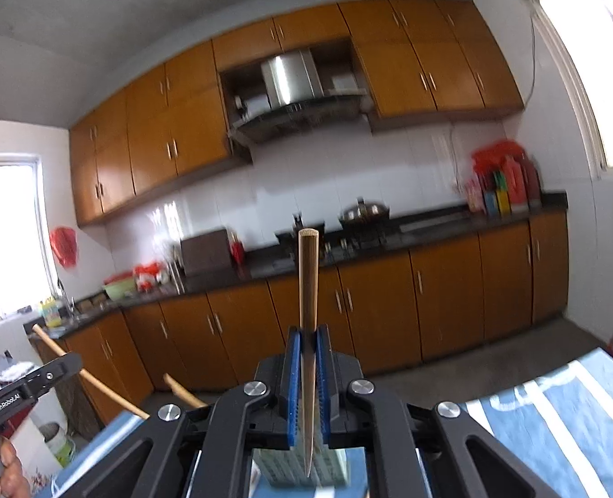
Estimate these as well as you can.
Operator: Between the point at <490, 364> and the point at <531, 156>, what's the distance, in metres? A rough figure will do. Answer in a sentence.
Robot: The point at <490, 364> and the point at <531, 156> sit about 1.46 metres from each other.
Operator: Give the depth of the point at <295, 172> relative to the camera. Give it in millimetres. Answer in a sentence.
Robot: Relative to the camera, the point at <295, 172> sits at a depth of 1950 millimetres.
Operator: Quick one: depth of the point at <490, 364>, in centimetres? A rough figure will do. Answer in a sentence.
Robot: Measured from the camera, the point at <490, 364> is 123 centimetres away.
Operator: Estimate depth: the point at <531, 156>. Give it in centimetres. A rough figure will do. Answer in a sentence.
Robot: Seen from the camera, the point at <531, 156> lies at a depth of 143 centimetres.
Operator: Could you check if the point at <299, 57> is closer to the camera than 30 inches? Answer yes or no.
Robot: no
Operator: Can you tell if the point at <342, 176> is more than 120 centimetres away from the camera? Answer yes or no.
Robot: yes
